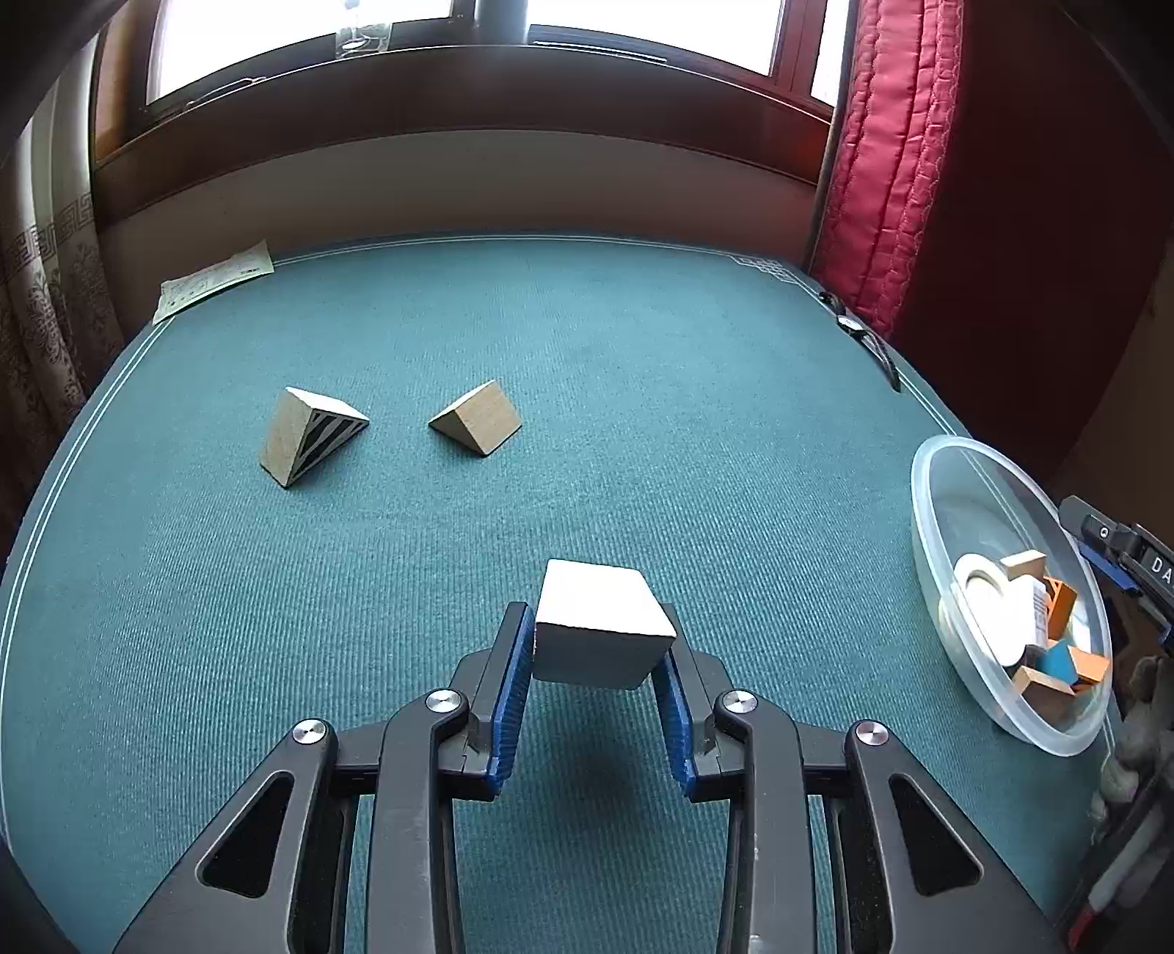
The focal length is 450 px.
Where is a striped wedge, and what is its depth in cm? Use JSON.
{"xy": [312, 437], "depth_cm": 18.2}
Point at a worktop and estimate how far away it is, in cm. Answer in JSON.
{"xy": [661, 412], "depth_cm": 25.0}
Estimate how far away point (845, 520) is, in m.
0.214
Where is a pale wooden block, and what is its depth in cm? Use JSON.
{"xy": [602, 624], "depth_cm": 9.5}
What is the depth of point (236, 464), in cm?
18.4
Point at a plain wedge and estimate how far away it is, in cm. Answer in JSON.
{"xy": [478, 428], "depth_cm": 20.7}
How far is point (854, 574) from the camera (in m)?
0.192
